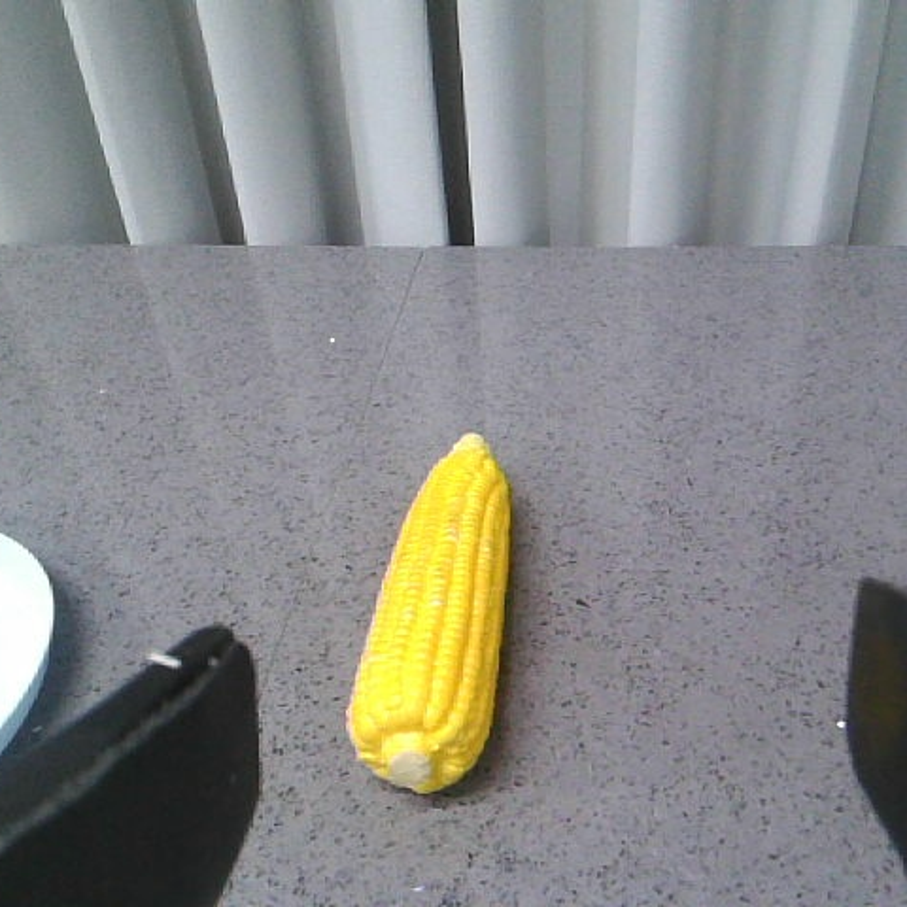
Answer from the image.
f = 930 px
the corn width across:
0.046 m
